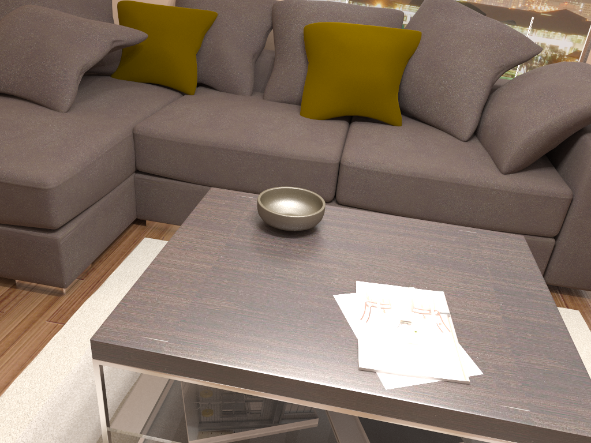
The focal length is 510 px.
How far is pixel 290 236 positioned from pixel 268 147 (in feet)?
2.76

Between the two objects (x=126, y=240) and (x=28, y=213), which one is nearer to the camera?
(x=28, y=213)

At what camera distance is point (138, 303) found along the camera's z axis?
1.25 m

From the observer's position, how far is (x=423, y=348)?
3.90 ft

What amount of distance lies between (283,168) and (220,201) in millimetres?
645

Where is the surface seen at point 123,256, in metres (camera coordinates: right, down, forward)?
(-0.81, 0.17, 2.42)

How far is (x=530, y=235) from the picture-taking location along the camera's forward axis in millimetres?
2332

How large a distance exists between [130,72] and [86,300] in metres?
1.51

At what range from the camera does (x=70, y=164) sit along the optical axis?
200cm

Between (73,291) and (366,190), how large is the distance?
4.44ft

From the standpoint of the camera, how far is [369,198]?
236cm

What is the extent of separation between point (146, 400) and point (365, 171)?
138 centimetres

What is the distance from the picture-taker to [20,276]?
2.09m

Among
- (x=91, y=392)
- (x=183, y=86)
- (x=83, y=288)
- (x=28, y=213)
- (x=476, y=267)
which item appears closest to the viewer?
(x=476, y=267)

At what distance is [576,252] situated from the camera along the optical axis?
2320mm

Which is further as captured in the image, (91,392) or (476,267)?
(91,392)

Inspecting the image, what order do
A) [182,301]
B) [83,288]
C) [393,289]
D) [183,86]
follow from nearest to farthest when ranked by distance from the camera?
1. [182,301]
2. [393,289]
3. [83,288]
4. [183,86]

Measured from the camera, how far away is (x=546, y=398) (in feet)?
3.57

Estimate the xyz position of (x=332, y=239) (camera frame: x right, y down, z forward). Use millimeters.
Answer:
(117, 55, 1613)

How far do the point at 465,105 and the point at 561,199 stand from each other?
658mm

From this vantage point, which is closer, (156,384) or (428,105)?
(156,384)

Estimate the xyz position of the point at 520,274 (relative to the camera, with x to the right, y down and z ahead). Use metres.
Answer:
(0.67, 0.16, 1.52)

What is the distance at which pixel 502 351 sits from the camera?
3.97ft
